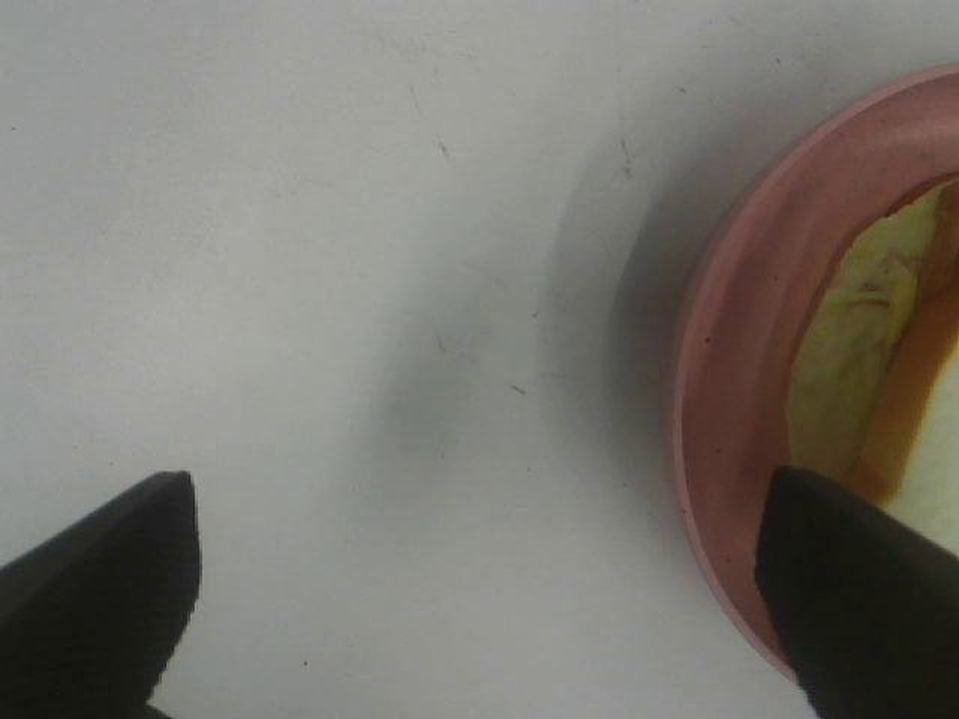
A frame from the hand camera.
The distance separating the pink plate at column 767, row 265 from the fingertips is 0.167 m.
